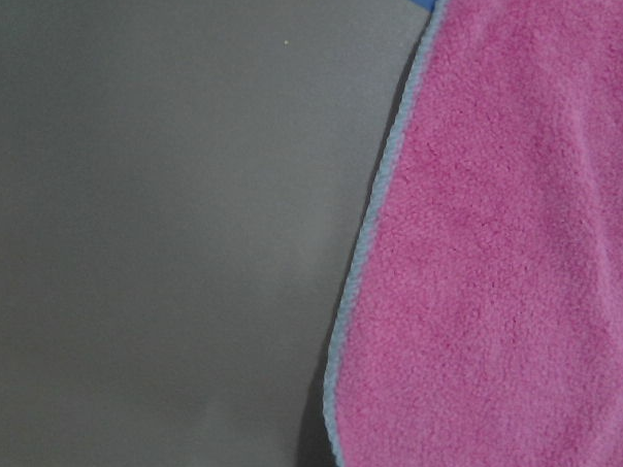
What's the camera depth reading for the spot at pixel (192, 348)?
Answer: Approx. 0.154 m
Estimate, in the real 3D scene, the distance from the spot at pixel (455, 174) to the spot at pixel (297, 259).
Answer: Approx. 0.068 m
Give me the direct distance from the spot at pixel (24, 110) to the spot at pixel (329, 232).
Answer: Approx. 0.104 m
